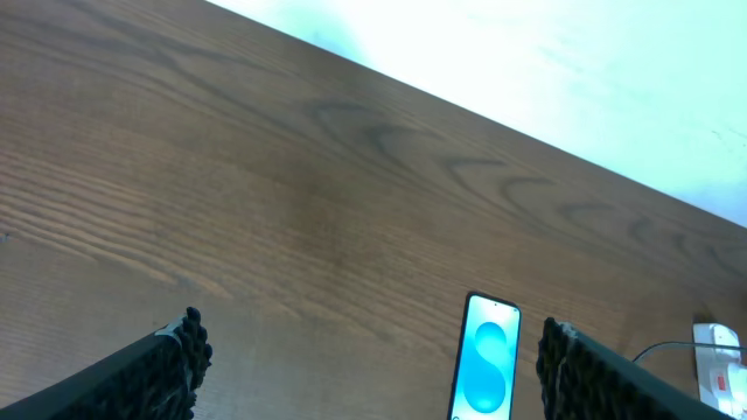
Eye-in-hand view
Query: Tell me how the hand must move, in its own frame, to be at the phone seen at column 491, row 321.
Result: Right by 14.3 centimetres, then down by 25.8 centimetres, then forward by 29.0 centimetres.
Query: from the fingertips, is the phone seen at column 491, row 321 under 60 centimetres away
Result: Yes.
